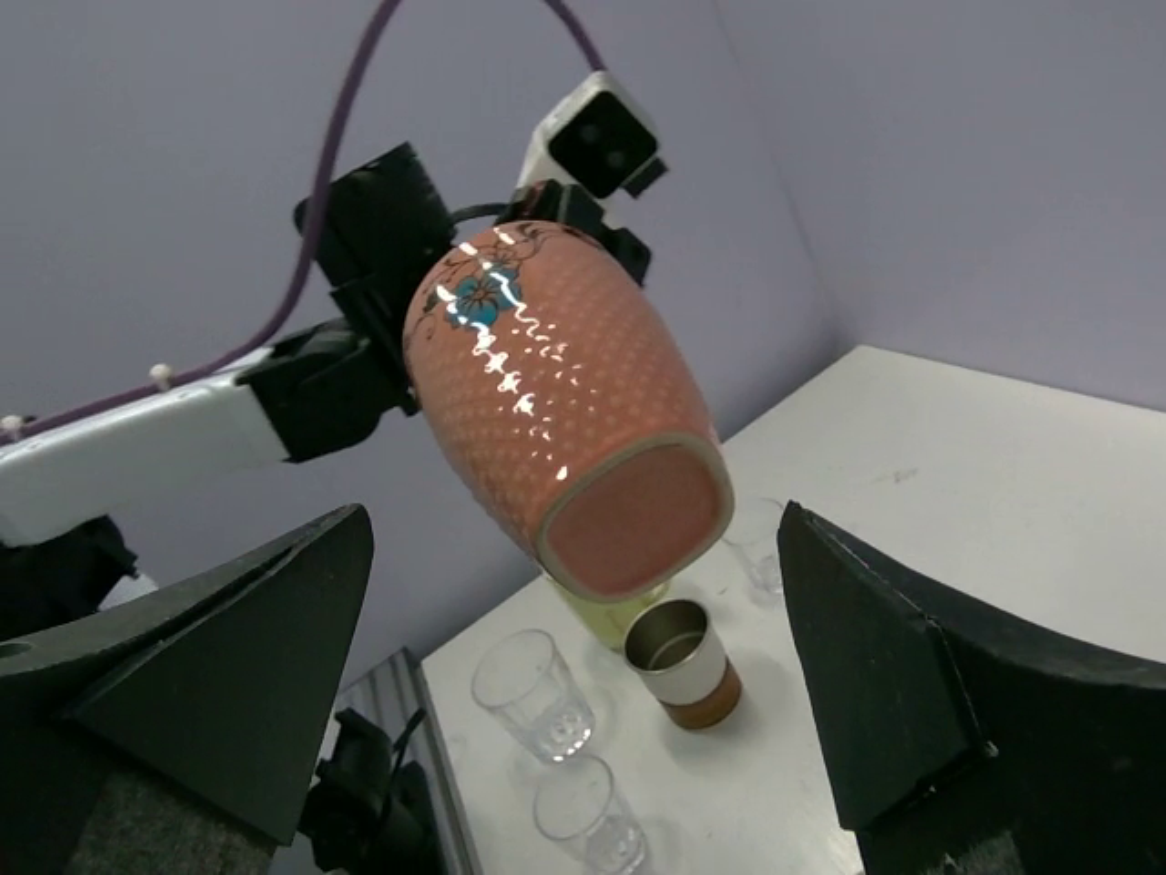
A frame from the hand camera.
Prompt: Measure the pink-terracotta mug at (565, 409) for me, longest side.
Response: 4.6 in

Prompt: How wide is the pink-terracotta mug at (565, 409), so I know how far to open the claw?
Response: 2.7 in

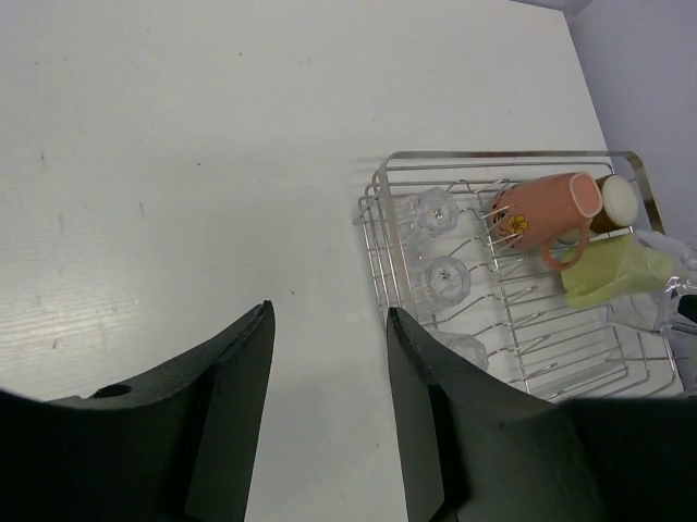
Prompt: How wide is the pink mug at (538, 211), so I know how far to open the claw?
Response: 4.0 in

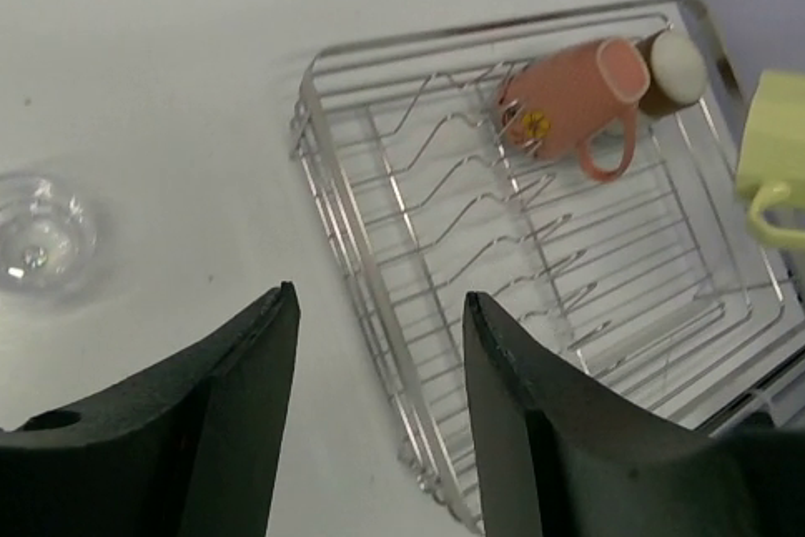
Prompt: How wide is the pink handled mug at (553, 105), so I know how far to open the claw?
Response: 3.8 in

